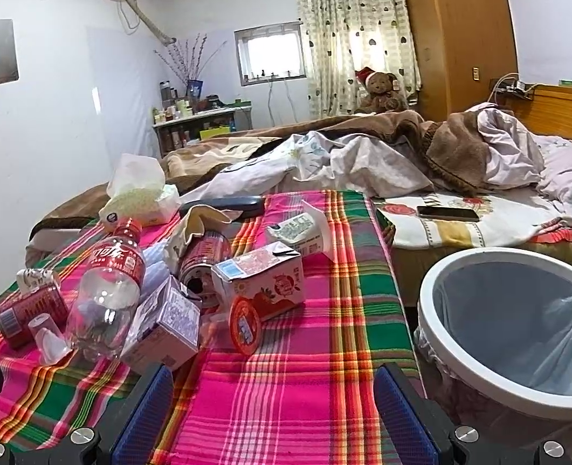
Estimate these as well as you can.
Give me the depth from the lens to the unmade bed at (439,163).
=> Its depth is about 91.0 centimeters.
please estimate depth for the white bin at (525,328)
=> 31.5 centimeters.
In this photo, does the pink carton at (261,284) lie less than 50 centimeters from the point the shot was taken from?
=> Yes.
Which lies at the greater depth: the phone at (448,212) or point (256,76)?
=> It's point (256,76).
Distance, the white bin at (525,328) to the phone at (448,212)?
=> I get 47.8 centimeters.
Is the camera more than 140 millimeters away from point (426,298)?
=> Yes.
